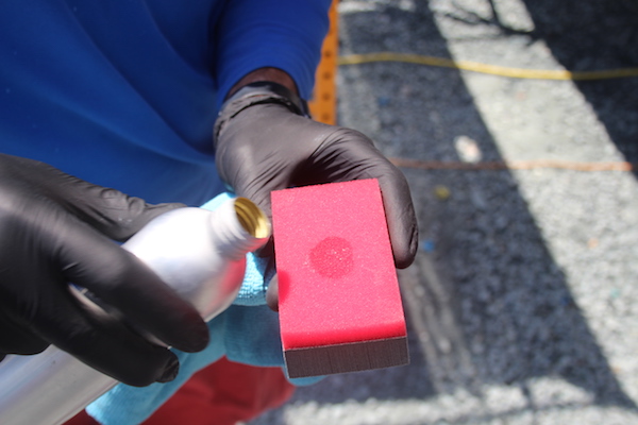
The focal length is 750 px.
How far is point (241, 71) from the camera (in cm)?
50.2
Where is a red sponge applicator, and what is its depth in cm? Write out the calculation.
Location: (336, 279)
Edge pixels: (323, 186), (349, 371)
Span in pixels = √((349 - 323)² + (371 - 186)²) = 187 px
True span ≈ 9.5 cm
Distance from the camera = focal length · true span / span in pixels = 750 · 9.5 / 187 = 38.1 cm
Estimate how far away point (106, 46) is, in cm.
45.4
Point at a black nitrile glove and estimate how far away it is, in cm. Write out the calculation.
Location: (304, 157)
Edge pixels: (219, 115), (415, 219)
Span in pixels = √((415 - 219)² + (219 - 115)²) = 222 px
True span ≈ 13.0 cm
Distance from the camera = focal length · true span / span in pixels = 750 · 13.0 / 222 = 43.9 cm
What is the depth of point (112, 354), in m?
0.371
